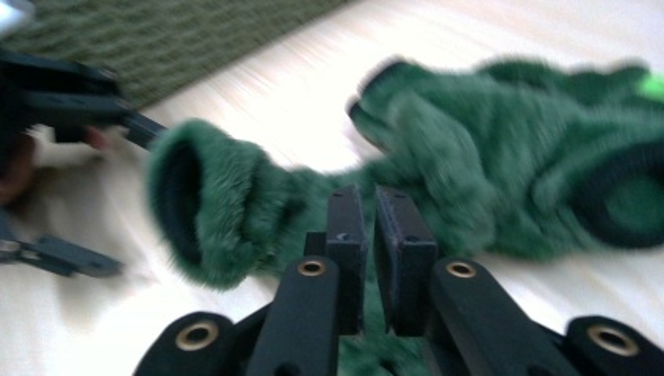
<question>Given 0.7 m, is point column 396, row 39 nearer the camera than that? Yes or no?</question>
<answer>Yes.</answer>
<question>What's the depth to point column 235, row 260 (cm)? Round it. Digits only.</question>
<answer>13</answer>
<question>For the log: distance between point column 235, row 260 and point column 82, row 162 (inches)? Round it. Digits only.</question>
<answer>8</answer>
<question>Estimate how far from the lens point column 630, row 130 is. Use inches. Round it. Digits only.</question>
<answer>6</answer>
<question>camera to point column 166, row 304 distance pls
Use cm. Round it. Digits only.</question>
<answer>18</answer>
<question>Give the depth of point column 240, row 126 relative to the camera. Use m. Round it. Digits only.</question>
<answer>0.25</answer>
